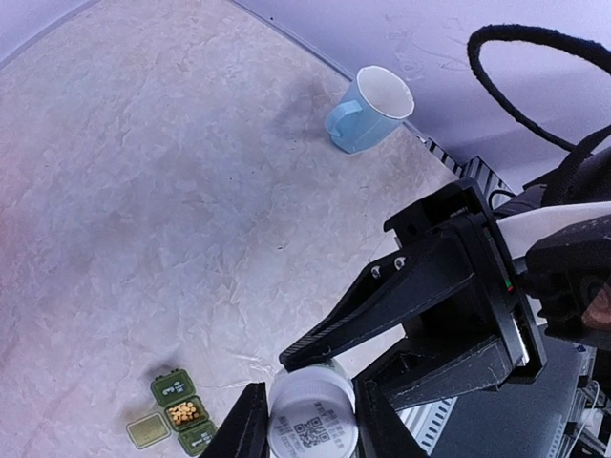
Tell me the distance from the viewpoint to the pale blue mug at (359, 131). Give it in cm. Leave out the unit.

41.0

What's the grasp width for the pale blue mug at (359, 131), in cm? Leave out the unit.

7.3

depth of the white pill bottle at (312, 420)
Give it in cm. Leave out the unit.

8.1

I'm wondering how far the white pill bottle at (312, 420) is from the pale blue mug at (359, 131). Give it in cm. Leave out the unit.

37.8

